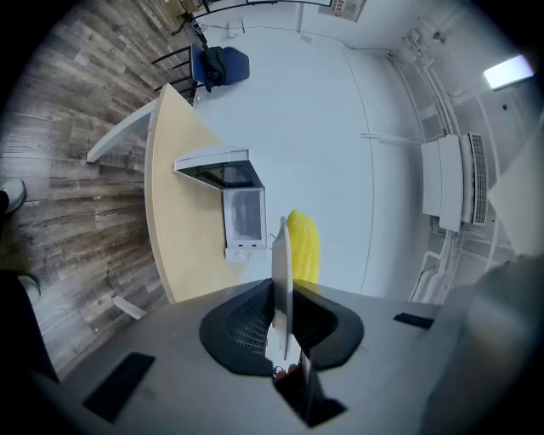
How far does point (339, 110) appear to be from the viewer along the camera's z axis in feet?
3.332

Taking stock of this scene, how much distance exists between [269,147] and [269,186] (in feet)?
1.209

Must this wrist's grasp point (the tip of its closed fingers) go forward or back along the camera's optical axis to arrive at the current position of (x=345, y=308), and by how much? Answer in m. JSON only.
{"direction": "back", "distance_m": 0.055}

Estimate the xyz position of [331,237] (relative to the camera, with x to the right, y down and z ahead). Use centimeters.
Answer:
(58.8, 21.0, 121.9)

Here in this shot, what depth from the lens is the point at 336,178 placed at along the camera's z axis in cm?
113.2

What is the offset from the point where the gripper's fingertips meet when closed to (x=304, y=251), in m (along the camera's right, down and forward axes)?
(0.021, -0.021, 0.005)

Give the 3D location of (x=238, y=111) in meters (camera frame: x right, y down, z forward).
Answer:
(-0.348, -1.045, 1.042)

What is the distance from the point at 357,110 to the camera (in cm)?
100.4

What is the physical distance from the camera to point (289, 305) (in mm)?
85

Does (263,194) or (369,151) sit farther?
(369,151)

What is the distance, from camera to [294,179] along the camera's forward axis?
1.144 m

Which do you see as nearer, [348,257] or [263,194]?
[263,194]

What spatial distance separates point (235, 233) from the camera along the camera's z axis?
693 mm

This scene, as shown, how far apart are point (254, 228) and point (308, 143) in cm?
95.6

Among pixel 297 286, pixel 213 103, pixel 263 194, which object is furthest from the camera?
pixel 213 103

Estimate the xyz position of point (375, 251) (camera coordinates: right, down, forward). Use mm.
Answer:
(1179, 400, 1235)

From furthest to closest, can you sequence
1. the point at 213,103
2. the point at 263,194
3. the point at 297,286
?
the point at 213,103
the point at 263,194
the point at 297,286

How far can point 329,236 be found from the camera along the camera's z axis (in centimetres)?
121.8

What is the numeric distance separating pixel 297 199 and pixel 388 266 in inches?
59.02

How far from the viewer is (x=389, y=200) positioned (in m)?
1.147

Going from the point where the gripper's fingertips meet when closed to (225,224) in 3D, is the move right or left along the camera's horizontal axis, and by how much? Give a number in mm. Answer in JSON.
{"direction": "left", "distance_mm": 269}

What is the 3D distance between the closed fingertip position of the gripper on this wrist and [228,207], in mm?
616

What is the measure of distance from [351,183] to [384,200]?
477 millimetres

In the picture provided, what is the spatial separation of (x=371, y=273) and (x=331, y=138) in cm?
160.3

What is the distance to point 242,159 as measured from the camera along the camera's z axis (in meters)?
0.306

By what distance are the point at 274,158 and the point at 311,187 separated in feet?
1.433
